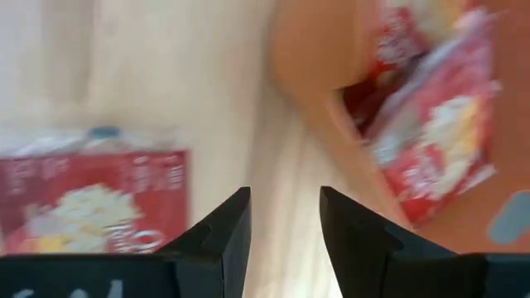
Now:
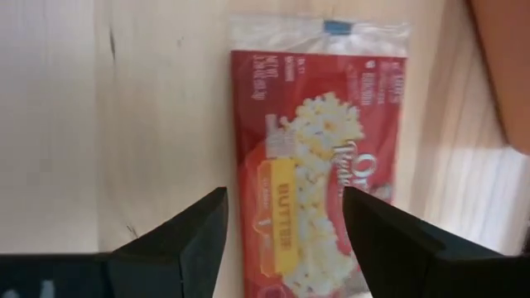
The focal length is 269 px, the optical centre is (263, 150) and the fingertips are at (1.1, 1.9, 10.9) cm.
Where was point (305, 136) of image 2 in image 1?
[73, 218]
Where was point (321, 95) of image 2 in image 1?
[86, 187]
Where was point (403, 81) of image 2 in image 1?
[185, 170]
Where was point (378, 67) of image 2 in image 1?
[150, 161]
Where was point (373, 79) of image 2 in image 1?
[146, 171]
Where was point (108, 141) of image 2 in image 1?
out of view
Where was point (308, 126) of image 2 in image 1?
[74, 211]
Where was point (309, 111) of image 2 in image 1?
[73, 200]
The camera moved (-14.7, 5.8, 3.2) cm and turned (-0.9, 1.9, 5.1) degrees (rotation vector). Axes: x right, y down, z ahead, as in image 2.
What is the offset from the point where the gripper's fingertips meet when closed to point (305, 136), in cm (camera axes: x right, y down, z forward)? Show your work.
Same point in image 1: (73, 218)
Lens distortion: small
Corrected for the turn = (73, 218) rotated by (0.9, -1.9, -5.1) degrees = (67, 232)
Disparity in x = 67 - 305 = -238 px
Pixels from centre = 67 - 263 = -196 px
Depth = (focal length * move right - pixels from centre * move ahead) / disparity = (269 * (-14.7) - (-196) * 3.2) / (-238) = (-3954.3 - (-627.2)) / (-238) = -3327.1 / (-238) = 14.0 cm
Right of the camera = (x - centre x) * depth / focal length = (305 - 263) * 14.0 / 269 = 2.2 cm
Down from the camera = (y - centre y) * depth / focal length = (136 - 150) * 14.0 / 269 = -0.7 cm
Offset = (right, down, depth) - fingertips = (2.2, -0.7, 14.0) - (1.1, 1.9, 10.9) = (1.1, -2.6, 3.1) cm
Between the fingers? no
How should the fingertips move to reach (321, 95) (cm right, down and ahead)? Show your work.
Same point in image 1: (86, 187)
Lens distortion: small
Corrected for the turn = (86, 187) rotated by (0.9, -1.9, -5.1) degrees = (77, 200)
Disparity in x = 77 - 321 = -244 px
Pixels from centre = 77 - 263 = -186 px
Depth = (focal length * move right - pixels from centre * move ahead) / disparity = (269 * (-14.7) - (-186) * 3.2) / (-244) = (-3954.3 - (-595.2)) / (-244) = -3359.1 / (-244) = 13.8 cm
Right of the camera = (x - centre x) * depth / focal length = (321 - 263) * 13.8 / 269 = 3.0 cm
Down from the camera = (y - centre y) * depth / focal length = (95 - 150) * 13.8 / 269 = -2.8 cm
Offset = (right, down, depth) - fingertips = (3.0, -2.8, 13.8) - (1.1, 1.9, 10.9) = (1.9, -4.7, 2.9) cm
Between the fingers? no
